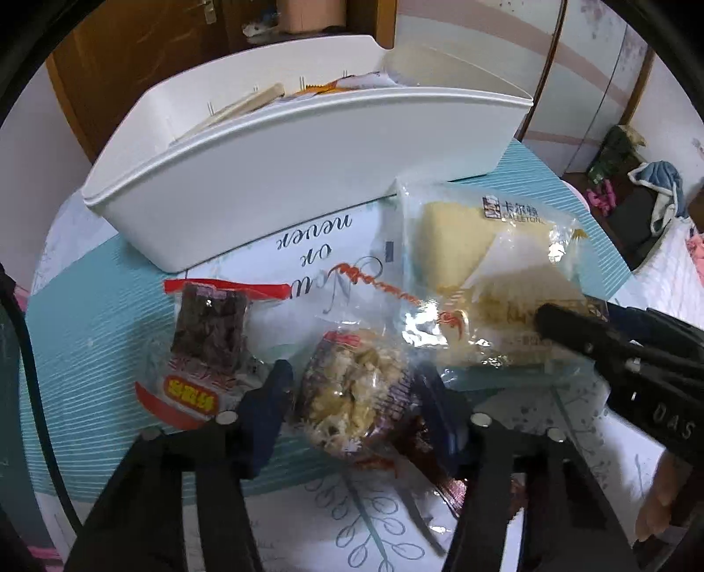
> How far is point (418, 133) from me, looking through this camera? No need to be exact. Say it as you would aloud.
One hundred thirty-five millimetres
> What is the distance between the camera and point (341, 443)? No need to be exact. Say it as you would aloud.
Ninety-two millimetres
> How far is point (381, 381) away from point (162, 160)? No need to be exact. Say it as you would aloud.
One hundred thirty-one millimetres
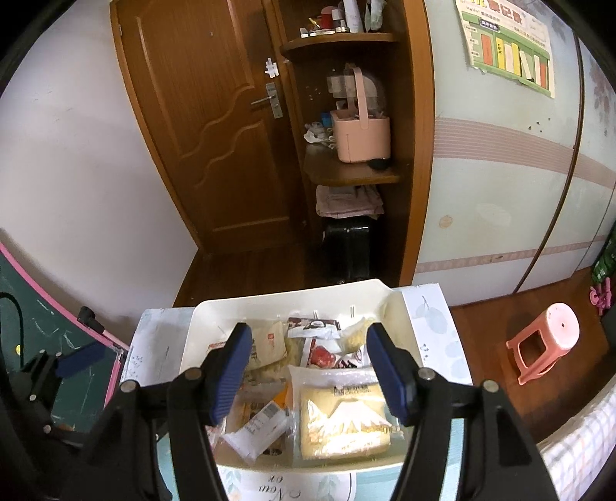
> How far is point (499, 354) from me, looking through this camera? No need to be exact. Say it as you would aloud.
Seven hundred ninety-seven millimetres
> What is the distance between the camera and point (363, 411)? No need to be exact. Say it as you would aloud.
Two hundred twenty millimetres
> How far is point (499, 354) away from point (236, 263)? No need to be exact. Say it as you would aloud.
One thousand six hundred thirty-five millimetres
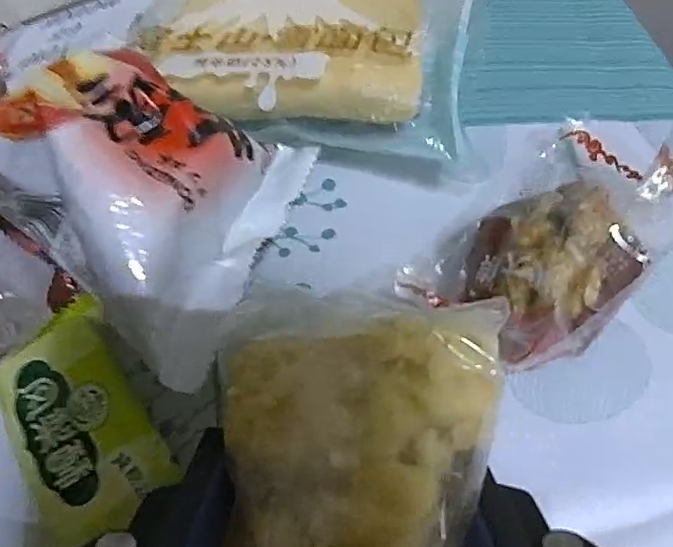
> How far is point (586, 199) from me, looking through this camera? No need to be exact. Say it as you would aloud.
One hundred thirty-two millimetres
> What is the distance between the camera and point (180, 320)? No need to be exact. Say it as you would aloud.
One hundred twenty millimetres
> How far is point (586, 199) away from point (481, 420)? No need to be exact. Say it as you would aloud.
Seventy-three millimetres
